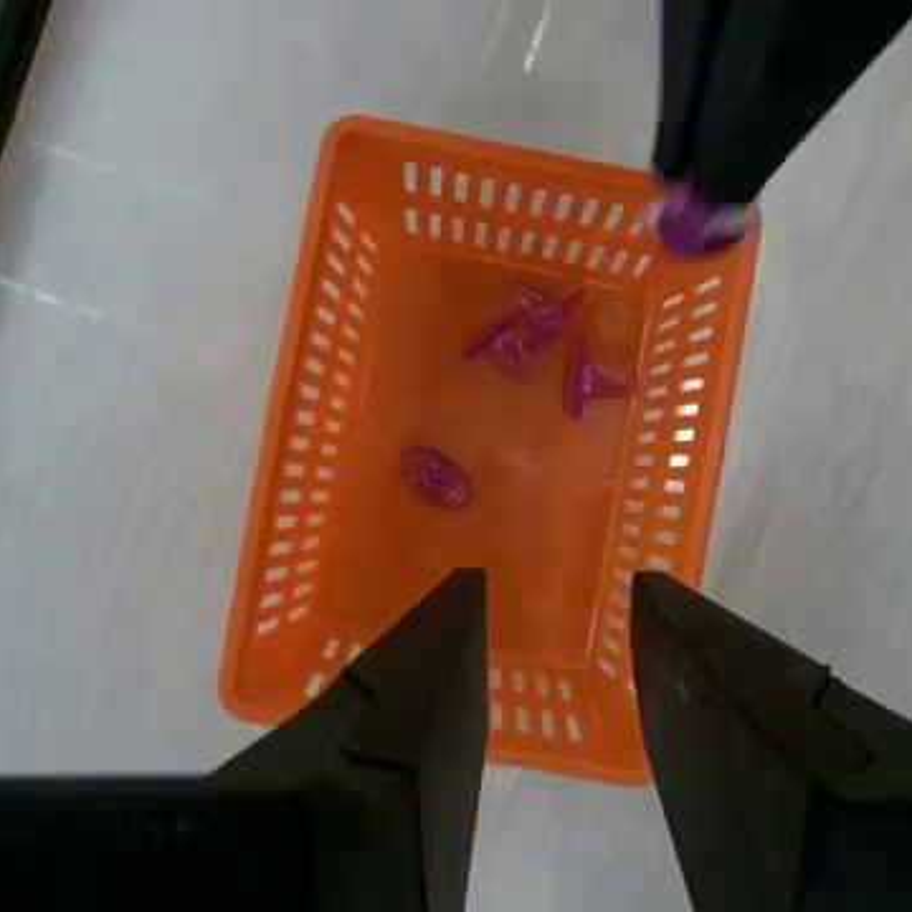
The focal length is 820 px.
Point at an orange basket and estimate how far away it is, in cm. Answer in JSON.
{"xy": [457, 219], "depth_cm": 23.9}
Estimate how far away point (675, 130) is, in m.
0.13
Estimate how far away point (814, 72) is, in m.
0.12
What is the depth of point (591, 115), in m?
0.27
